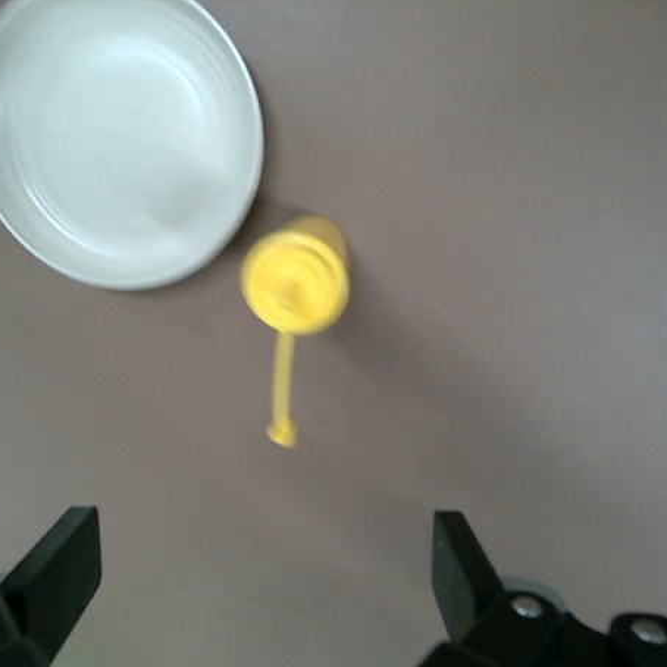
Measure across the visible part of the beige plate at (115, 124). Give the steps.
True span ~ 19.9 cm
Edges: (9, 230), (217, 22)
Span in pixels = sqrt((217 - 9)**2 + (230 - 22)**2) = 294 px
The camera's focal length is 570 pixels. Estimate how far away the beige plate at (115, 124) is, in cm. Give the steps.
Depth = focal length * true span / span in pixels = 570 * 19.9 / 294 = 38.6 cm
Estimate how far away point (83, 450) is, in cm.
45.7
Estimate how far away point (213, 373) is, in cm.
43.1
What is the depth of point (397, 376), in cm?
41.7
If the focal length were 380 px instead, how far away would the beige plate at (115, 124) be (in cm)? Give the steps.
Depth = focal length * true span / span in pixels = 380 * 19.9 / 294 = 25.7 cm
